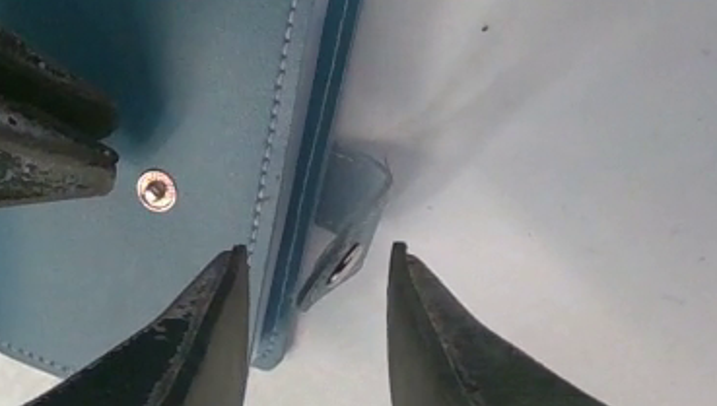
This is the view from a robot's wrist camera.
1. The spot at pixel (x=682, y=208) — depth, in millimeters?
The depth is 184 mm.
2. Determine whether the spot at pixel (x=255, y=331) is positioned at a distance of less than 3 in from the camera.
no
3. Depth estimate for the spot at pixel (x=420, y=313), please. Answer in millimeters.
It's about 109 mm away.
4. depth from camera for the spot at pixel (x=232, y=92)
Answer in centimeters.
It's 15.7 cm away.
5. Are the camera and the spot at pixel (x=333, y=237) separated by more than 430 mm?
no
